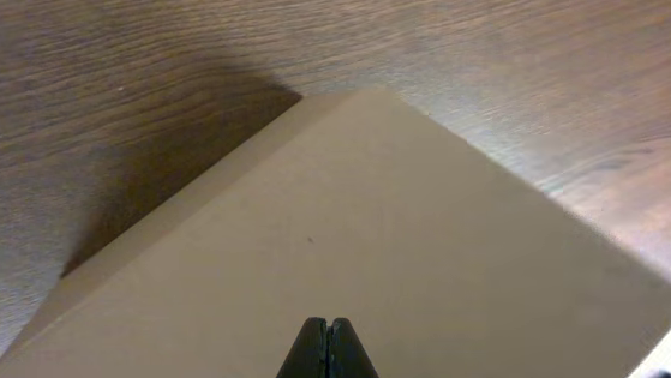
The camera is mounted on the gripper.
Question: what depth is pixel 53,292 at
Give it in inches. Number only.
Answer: 8.7

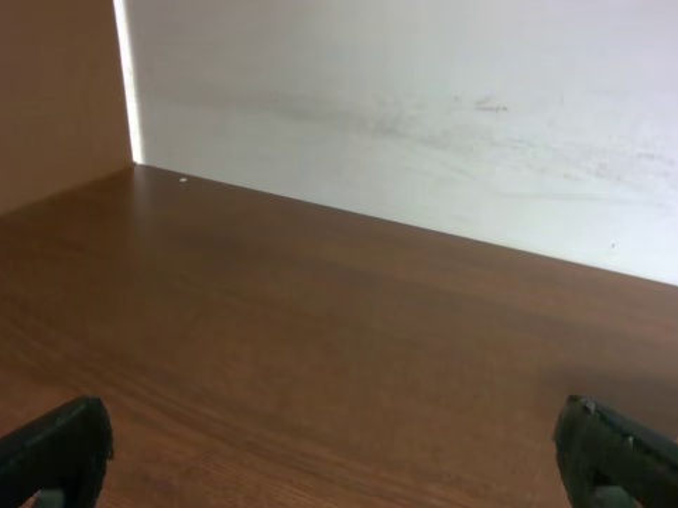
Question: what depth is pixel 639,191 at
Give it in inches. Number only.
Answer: 20.9

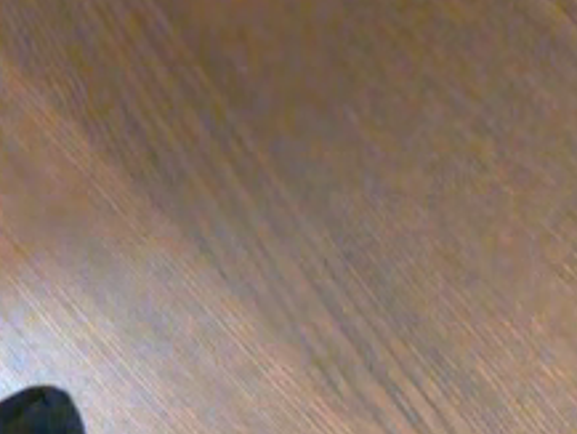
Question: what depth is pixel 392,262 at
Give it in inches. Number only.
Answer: 14.4

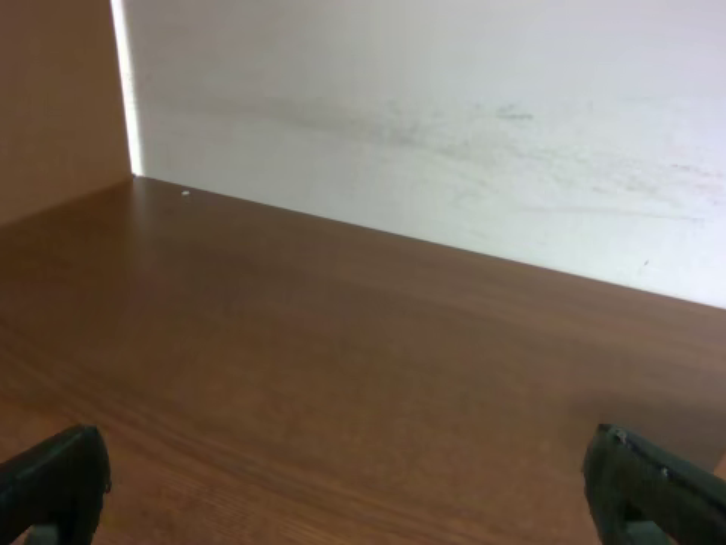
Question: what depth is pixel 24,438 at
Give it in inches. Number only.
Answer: 11.8

